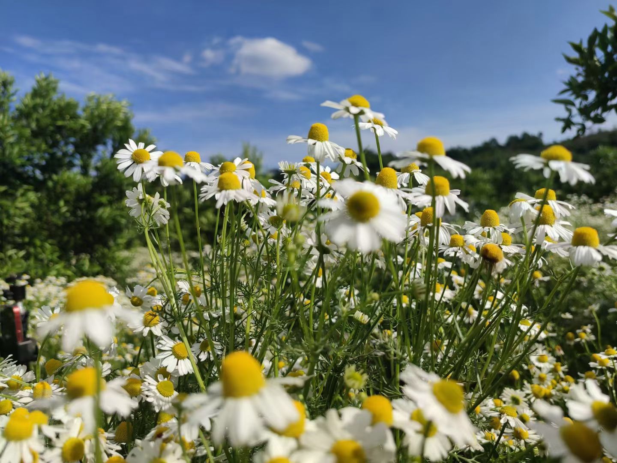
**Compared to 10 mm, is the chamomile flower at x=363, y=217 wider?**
yes

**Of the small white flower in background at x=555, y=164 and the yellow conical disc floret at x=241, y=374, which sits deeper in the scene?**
The farther one is the small white flower in background.

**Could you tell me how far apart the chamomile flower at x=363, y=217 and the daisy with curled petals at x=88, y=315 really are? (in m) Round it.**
0.06 m

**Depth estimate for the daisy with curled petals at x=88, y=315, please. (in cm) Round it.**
Estimated at 10 cm.

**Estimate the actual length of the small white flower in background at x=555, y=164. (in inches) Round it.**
About 1 in.

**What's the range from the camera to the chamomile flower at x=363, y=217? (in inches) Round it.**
The chamomile flower at x=363, y=217 sits about 5 in away.

